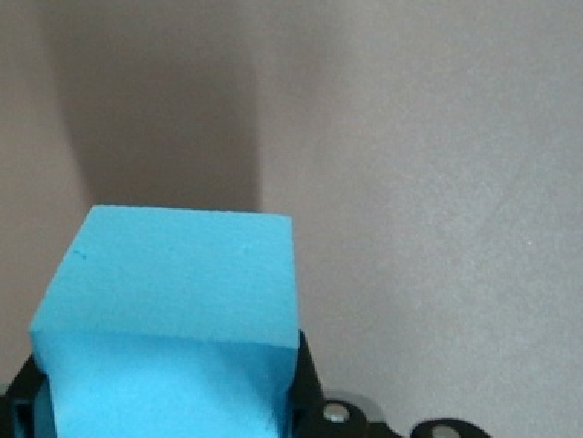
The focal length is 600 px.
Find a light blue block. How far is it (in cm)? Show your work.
Pixel: (166, 323)
Endpoints: (37, 360), (294, 360)
Size in the image = 294 - 37 = 257 px
Actual size: about 5.6 cm
Distance from the camera = focal length * actual size / size in the image = 600 * 5.6 / 257 = 13.1 cm
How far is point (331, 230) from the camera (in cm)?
21.9
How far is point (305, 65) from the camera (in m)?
0.205
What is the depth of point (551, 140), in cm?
19.5
